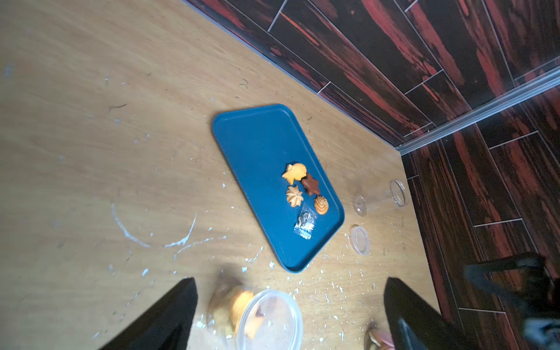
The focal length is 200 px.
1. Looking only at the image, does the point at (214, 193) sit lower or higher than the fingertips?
In the image, the point at (214, 193) appears higher than the fingertips.
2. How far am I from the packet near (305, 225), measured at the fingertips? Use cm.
Close to 30.3 cm.
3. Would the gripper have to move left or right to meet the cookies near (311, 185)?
My answer: right.
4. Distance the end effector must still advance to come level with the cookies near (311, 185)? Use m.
Approximately 0.319 m.
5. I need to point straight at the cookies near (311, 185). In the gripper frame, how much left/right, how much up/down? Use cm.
It's 5.4 cm right and 12.4 cm down in the gripper's frame.
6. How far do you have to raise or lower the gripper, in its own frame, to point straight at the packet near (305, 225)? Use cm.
The TCP, moving up or down in the gripper's own frame to center on the packet near (305, 225), needs to go 17.0 cm down.
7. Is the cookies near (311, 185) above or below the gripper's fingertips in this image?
The cookies near (311, 185) appears above the gripper's fingertips in the image.
